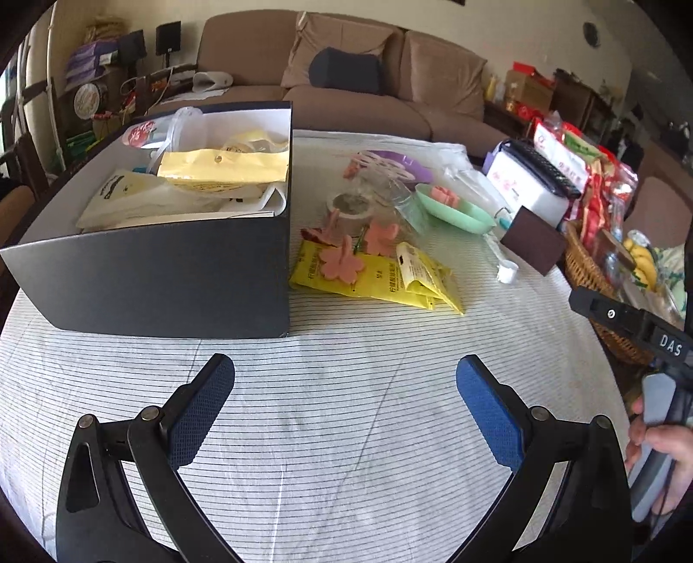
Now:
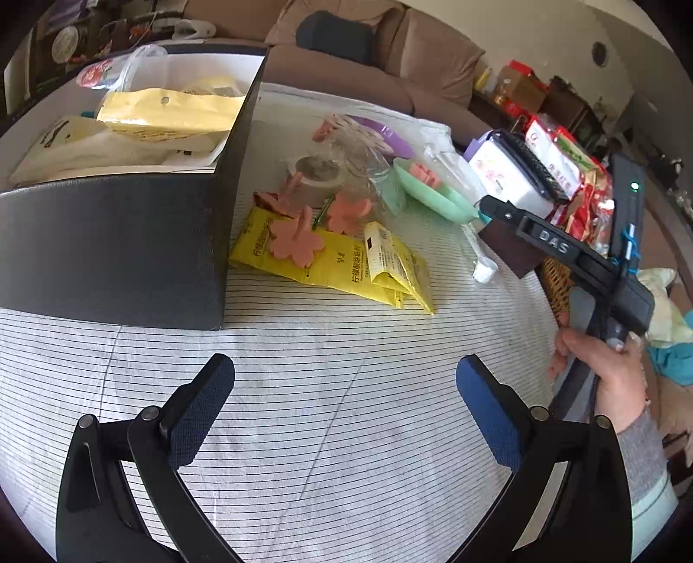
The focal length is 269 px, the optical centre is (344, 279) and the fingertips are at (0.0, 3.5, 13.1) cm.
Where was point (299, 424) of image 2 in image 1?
[354, 406]
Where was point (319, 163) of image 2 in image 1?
[352, 198]
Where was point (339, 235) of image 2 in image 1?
[376, 257]
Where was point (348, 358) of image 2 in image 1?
[392, 352]
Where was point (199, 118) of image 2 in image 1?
[250, 172]
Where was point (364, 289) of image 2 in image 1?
[401, 297]
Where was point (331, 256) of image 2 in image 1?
[371, 274]
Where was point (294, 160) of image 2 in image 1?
[331, 198]
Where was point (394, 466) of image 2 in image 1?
[436, 440]
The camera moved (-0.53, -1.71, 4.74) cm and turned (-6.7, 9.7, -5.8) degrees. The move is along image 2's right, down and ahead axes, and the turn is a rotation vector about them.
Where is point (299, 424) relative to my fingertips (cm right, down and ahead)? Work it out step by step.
Match in image 1: (354, 406)
Lens distortion: too large to triangulate
Estimated depth: about 14.6 cm
Right of the camera: about -2.7 cm
Down from the camera: about 8.9 cm
From the fingertips = (right, down, depth) - fingertips = (-2.7, 8.9, 14.6) - (0.0, 3.5, 13.1) = (-2.7, 5.4, 1.5) cm
Between the fingers? no
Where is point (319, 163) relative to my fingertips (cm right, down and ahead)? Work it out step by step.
Match in image 1: (352, 198)
Lens distortion: small
Corrected for the turn = (352, 198) rotated by (6.7, -9.7, 5.8) degrees = (316, 160)
Disparity in x = 316 - 319 = -3 px, too small to triangulate
Estimated depth: about 25.7 cm
Right of the camera: about -2.5 cm
Down from the camera: about -12.0 cm
From the fingertips = (right, down, depth) - fingertips = (-2.5, -12.0, 25.7) - (0.0, 3.5, 13.1) = (-2.5, -15.5, 12.6) cm
Between the fingers? no
